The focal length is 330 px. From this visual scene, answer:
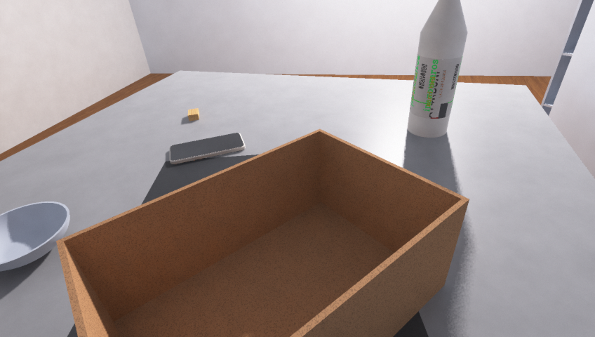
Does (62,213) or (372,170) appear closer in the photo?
(372,170)

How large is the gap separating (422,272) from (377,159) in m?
0.124

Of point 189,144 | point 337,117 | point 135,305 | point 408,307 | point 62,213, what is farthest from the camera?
point 337,117

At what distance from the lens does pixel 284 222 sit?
45.0 cm

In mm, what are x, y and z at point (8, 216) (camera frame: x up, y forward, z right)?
(-67, 458, -406)

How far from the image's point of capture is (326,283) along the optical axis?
0.364 m

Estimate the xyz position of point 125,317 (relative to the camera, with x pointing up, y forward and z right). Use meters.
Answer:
(-0.157, 0.343, -0.180)

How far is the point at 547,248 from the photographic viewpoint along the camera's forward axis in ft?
1.287

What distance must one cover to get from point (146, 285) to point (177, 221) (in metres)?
0.078

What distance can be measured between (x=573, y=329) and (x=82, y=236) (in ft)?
1.506

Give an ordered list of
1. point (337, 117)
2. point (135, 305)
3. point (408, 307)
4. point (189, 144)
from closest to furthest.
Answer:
point (408, 307)
point (135, 305)
point (189, 144)
point (337, 117)

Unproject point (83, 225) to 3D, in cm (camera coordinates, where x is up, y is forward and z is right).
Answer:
(-8.3, 47.6, -31.2)

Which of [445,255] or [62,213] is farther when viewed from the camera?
[62,213]

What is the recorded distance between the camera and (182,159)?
0.605 metres

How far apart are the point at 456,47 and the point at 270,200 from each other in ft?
1.335

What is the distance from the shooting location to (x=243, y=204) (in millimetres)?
388

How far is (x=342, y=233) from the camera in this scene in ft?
1.404

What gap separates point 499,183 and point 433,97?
188mm

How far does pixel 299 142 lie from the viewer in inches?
15.99

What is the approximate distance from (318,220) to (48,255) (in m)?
0.360

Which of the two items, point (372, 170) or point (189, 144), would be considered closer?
point (372, 170)

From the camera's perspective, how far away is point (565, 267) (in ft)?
1.205

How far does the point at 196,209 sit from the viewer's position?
0.349m
